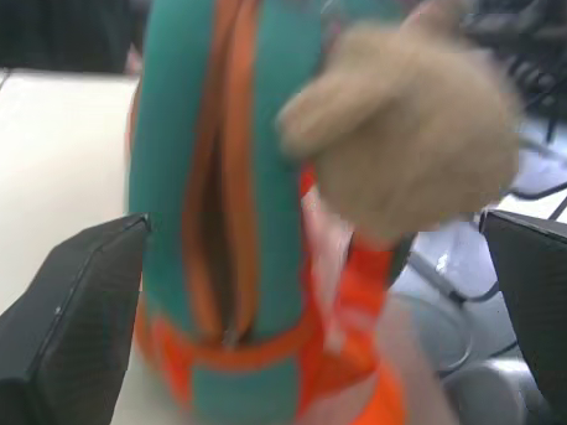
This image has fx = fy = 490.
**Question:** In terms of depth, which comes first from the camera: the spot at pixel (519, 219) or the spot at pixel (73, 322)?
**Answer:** spot at pixel (73, 322)

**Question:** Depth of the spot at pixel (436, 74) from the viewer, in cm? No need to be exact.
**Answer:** 13

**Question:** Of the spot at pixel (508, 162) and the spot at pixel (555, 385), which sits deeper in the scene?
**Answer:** spot at pixel (508, 162)

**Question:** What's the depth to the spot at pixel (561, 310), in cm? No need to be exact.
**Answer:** 8

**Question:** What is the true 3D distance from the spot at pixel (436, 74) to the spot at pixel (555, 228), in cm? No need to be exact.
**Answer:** 6

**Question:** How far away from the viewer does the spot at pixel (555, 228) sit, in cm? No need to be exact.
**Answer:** 9

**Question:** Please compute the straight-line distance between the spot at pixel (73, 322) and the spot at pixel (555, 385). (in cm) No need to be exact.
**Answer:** 7

